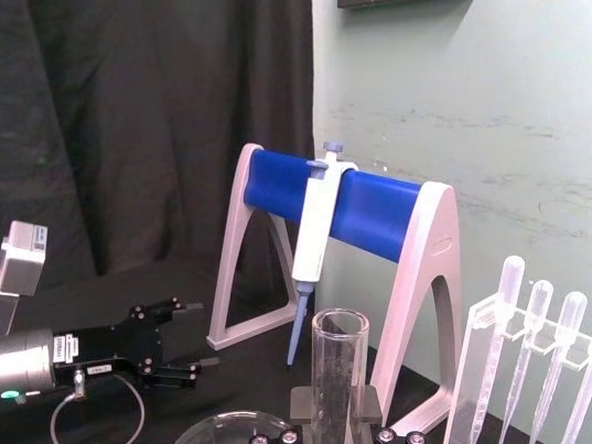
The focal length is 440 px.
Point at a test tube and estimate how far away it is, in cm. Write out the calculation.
Location: (338, 368)
Opposite edges: (313, 399), (362, 399)
Apparent span = 362 - 313 = 49 px
Actual span ≈ 1.6 cm
Distance = focal length · actual span / apparent span = 440 · 1.6 / 49 = 14.4 cm
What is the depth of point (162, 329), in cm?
65.4
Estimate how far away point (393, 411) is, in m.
0.52
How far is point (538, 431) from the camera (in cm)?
34.4
